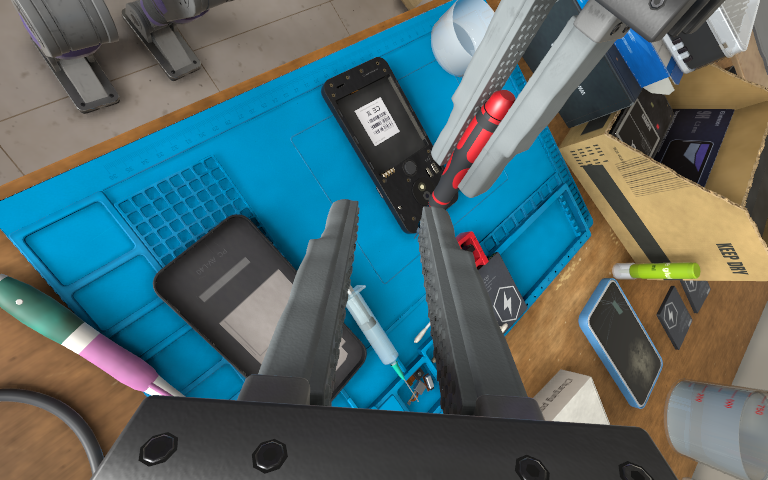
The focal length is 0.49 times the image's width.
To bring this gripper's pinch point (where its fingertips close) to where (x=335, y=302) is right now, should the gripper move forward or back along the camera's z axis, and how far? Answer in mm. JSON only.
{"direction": "back", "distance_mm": 67}

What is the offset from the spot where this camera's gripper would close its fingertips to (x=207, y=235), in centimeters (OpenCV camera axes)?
(-11.8, 0.5, 8.4)

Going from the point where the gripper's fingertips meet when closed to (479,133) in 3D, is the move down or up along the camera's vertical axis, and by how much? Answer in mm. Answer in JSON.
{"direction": "up", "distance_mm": 46}

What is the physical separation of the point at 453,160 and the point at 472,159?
0.49 inches

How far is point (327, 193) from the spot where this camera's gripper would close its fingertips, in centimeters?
14.6

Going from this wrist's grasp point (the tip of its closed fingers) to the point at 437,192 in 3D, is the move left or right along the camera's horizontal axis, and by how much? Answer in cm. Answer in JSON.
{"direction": "right", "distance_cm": 3.1}

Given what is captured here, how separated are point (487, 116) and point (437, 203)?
2.78 inches

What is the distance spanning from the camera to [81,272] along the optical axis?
225 mm

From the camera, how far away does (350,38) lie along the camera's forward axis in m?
0.33

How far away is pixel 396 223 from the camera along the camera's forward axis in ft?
1.09

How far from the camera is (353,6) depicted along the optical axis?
1.20m

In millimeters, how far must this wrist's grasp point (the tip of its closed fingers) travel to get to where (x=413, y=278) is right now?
174

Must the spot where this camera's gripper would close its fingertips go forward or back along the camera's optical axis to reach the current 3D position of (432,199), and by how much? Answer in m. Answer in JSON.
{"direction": "forward", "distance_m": 0.080}

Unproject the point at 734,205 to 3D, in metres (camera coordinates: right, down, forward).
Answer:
(0.342, -0.034, 0.374)

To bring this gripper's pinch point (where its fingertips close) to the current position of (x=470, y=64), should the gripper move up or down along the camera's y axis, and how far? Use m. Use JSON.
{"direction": "up", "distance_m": 0.076}

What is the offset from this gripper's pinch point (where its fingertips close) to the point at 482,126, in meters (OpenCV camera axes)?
(0.047, -0.049, 0.025)

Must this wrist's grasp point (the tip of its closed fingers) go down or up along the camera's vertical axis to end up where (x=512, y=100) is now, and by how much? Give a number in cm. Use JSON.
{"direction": "up", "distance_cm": 5.8}

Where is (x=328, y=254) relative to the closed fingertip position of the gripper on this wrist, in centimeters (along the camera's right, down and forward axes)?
(-2.0, 1.3, -4.7)

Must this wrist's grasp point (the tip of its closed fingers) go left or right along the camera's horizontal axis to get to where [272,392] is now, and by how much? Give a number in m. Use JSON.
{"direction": "left", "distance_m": 0.023}
